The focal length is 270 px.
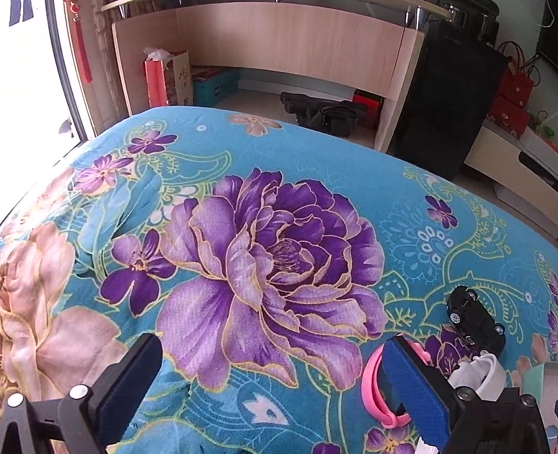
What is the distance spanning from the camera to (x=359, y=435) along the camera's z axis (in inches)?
4.82

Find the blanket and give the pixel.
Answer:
(265, 234)

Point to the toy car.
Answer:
(473, 321)

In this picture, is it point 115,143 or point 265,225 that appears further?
point 115,143

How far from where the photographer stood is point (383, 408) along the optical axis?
0.126 metres

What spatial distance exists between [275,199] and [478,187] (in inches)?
54.47

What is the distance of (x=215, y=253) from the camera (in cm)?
20.5

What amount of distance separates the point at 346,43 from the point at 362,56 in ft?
0.312

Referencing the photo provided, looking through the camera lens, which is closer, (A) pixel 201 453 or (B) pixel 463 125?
(A) pixel 201 453

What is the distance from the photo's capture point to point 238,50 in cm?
117.4

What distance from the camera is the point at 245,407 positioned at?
0.432 feet

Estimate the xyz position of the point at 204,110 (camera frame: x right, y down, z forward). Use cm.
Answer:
(-11.3, -18.3, 37.0)

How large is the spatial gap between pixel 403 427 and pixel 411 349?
3.81 inches

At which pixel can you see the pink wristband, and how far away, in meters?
(372, 390), 0.134 meters

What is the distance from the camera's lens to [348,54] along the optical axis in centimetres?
102.9

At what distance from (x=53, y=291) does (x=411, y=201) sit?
14.27 inches

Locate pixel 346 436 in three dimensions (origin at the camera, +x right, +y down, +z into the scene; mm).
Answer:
(44, 128, 122)

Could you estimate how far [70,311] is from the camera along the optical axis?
0.498 ft

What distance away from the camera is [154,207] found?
0.230m

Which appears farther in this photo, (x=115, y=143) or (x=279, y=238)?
(x=115, y=143)
